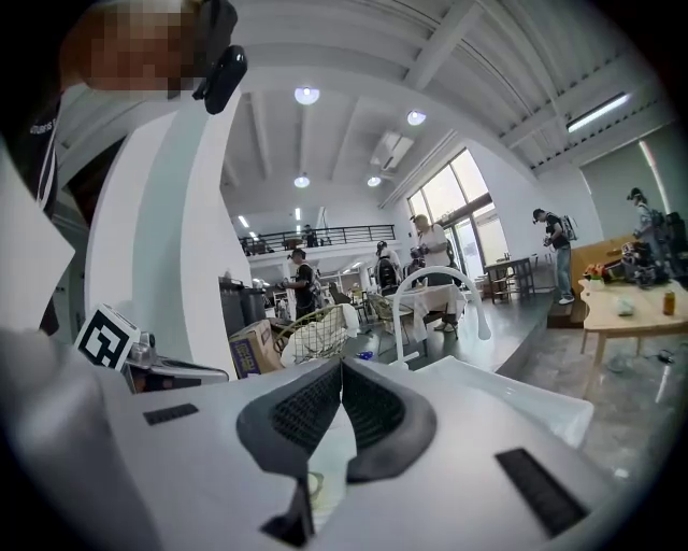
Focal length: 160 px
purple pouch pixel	Not in this picture
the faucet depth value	27 cm
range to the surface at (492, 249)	345 cm
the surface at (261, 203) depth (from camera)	528 cm
